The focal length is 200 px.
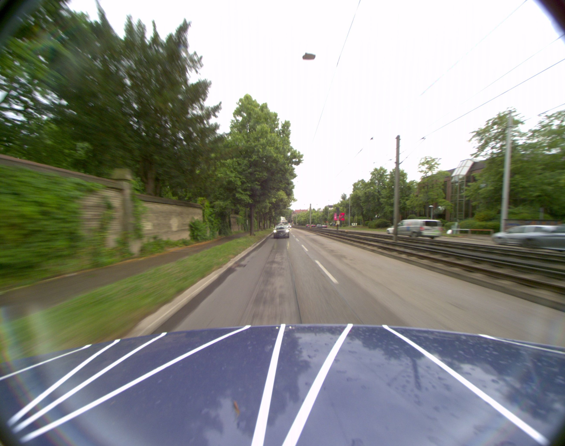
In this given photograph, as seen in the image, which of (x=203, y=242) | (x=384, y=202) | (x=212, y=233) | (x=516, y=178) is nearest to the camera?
(x=203, y=242)

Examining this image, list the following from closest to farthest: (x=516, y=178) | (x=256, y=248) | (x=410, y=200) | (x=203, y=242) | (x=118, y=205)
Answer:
(x=118, y=205)
(x=256, y=248)
(x=203, y=242)
(x=516, y=178)
(x=410, y=200)

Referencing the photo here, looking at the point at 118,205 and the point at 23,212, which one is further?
the point at 118,205

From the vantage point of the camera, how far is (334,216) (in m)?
71.5

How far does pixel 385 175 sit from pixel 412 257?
45.8 m

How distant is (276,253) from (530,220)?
27.5m

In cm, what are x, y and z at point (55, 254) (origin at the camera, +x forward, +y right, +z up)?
(483, -556, -71)

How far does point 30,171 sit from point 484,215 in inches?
1637

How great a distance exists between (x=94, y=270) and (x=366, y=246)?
13.0m

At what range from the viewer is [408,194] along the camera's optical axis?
40.9m

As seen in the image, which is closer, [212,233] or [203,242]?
[203,242]

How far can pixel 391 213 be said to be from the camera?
42.5 meters

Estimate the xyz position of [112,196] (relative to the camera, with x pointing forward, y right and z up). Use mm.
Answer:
(7029, -6059, 1008)

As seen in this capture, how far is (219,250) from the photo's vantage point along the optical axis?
1045 centimetres

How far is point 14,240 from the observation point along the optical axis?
166 inches

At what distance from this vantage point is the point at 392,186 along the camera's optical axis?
139ft

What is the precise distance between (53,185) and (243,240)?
1116 centimetres

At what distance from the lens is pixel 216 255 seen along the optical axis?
344 inches

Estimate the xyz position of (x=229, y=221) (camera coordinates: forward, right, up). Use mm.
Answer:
(23863, -6503, 458)

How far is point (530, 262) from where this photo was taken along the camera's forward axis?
7110 mm

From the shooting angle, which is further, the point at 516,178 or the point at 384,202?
the point at 384,202

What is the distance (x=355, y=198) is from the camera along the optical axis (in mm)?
59256

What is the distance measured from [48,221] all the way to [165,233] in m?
5.71
